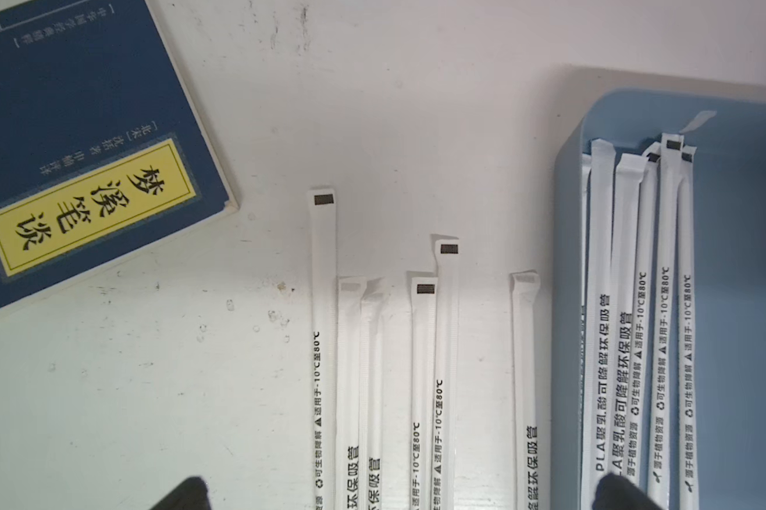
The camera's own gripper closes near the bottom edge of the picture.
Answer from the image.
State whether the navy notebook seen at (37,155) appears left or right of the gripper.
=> left
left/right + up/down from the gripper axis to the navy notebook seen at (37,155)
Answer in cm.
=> 18.1 left, 5.1 up
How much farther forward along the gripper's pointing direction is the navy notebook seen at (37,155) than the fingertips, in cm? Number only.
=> 13.1
